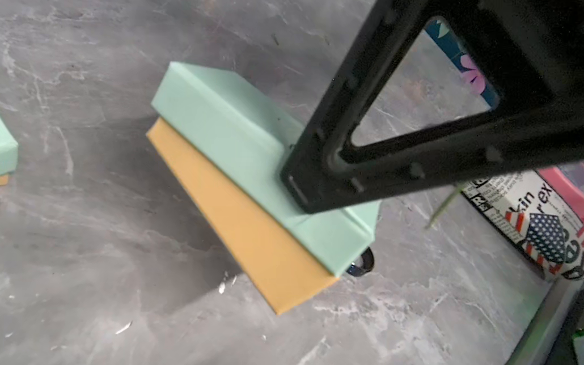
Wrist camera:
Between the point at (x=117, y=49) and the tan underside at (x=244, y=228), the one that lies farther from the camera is the point at (x=117, y=49).
